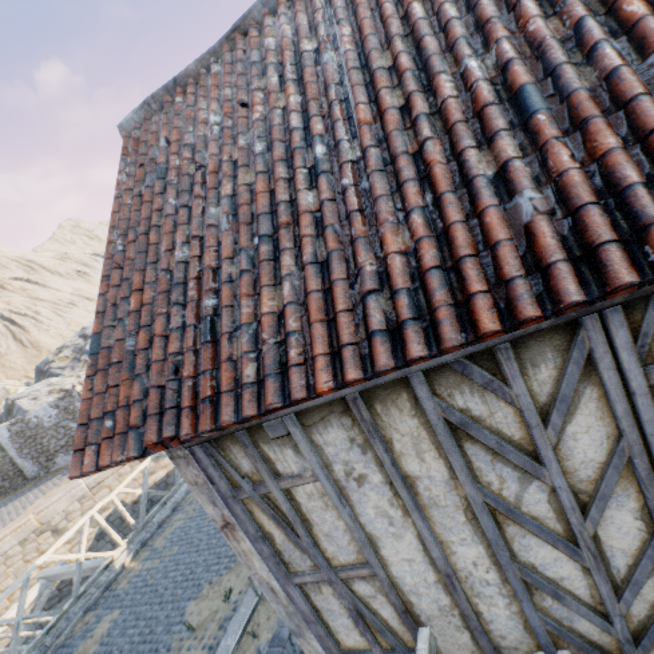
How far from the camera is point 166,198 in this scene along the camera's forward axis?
14.4 feet

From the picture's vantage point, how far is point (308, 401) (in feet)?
8.56

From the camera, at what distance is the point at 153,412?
3.14 metres

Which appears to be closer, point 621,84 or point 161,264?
point 621,84

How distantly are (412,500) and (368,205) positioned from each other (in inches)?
75.0

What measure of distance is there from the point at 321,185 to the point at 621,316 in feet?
6.53

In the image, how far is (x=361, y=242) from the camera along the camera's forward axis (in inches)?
103

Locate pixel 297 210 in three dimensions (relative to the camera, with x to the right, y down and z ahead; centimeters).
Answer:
(-21, -82, 312)

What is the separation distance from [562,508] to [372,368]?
1388 millimetres

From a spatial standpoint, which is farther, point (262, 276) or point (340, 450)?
point (262, 276)

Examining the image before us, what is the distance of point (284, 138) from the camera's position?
11.8 ft

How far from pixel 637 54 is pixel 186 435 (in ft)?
10.8

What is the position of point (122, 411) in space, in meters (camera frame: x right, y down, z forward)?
(-1.60, 0.67, 3.36)

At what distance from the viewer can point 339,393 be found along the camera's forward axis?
2519 mm

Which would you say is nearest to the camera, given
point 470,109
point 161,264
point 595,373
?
point 595,373

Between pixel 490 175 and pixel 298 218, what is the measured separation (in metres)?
1.29

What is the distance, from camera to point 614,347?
1977mm

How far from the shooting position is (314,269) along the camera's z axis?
278 centimetres

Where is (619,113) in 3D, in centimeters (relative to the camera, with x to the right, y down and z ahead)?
(140, -101, 207)

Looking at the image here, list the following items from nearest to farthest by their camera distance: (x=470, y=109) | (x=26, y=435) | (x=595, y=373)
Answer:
1. (x=595, y=373)
2. (x=470, y=109)
3. (x=26, y=435)

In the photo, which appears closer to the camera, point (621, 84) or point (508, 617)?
point (621, 84)

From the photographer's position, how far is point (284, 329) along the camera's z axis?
2.78 meters

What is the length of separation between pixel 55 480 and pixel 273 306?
2021cm
